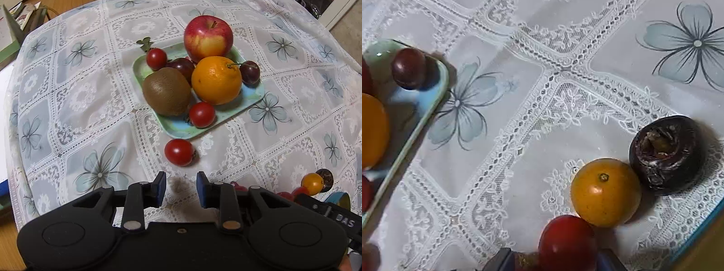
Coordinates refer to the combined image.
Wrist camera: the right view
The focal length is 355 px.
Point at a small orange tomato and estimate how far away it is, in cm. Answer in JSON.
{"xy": [606, 192], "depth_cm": 17.5}
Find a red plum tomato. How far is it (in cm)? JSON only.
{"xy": [566, 247], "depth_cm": 17.7}
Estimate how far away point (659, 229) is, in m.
0.19
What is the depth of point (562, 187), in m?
0.21
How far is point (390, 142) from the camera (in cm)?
28.7
